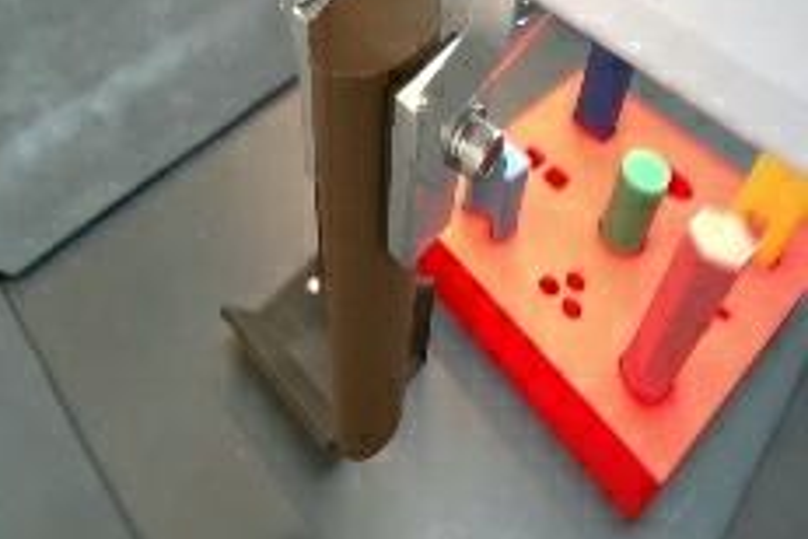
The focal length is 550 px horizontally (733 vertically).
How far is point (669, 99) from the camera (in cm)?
57.6
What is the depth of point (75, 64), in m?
0.505
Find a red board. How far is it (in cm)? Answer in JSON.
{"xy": [557, 309], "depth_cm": 38.8}
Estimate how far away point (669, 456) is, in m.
0.334
